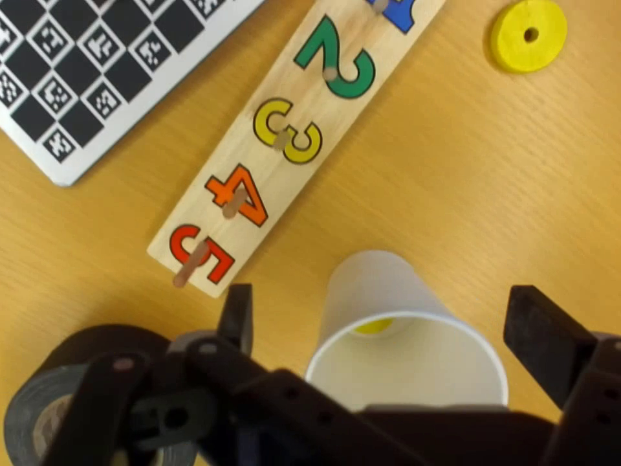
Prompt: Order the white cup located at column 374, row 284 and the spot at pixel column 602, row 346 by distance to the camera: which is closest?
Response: Of the white cup located at column 374, row 284 and the spot at pixel column 602, row 346, the shallower in depth is the spot at pixel column 602, row 346.

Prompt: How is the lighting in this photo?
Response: Bright and fairly even.

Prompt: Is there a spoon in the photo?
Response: No, there is no spoon in view.

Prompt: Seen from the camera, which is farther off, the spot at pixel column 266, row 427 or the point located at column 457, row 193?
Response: Of the pair the spot at pixel column 266, row 427 and the point located at column 457, row 193, the one farther out is the point located at column 457, row 193.

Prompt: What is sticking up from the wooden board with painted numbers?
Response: Small wooden pegs are standing on the numbered board.

